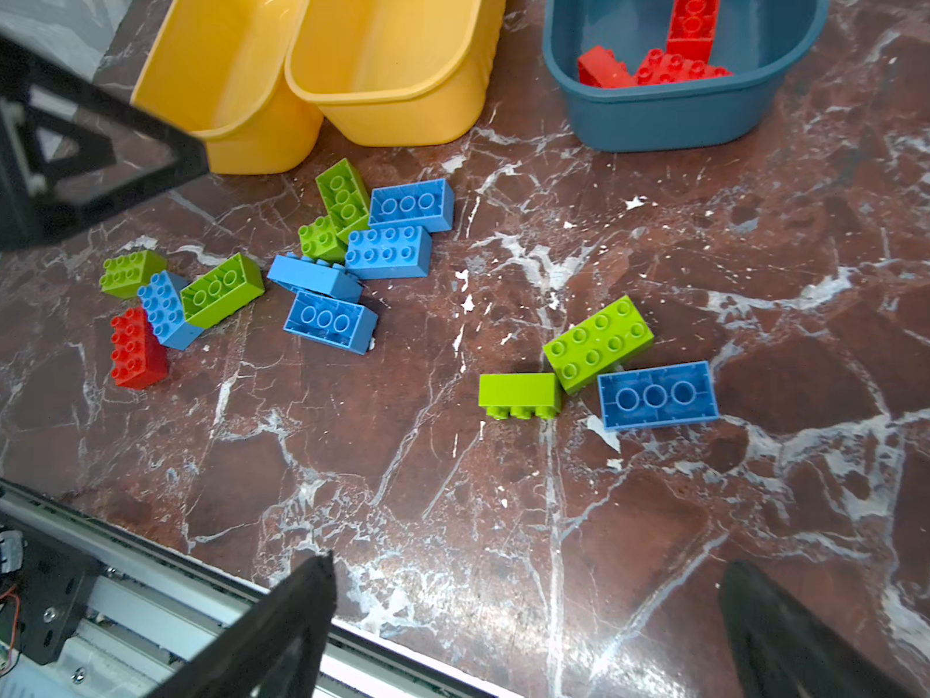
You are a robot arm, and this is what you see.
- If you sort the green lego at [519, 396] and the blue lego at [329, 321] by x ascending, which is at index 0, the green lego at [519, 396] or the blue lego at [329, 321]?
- the blue lego
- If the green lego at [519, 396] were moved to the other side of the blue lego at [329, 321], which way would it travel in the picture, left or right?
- left
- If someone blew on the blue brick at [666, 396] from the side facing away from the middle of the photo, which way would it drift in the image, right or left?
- left
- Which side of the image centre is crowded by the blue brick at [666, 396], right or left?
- right
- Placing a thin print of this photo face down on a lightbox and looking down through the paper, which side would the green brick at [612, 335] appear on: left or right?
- left
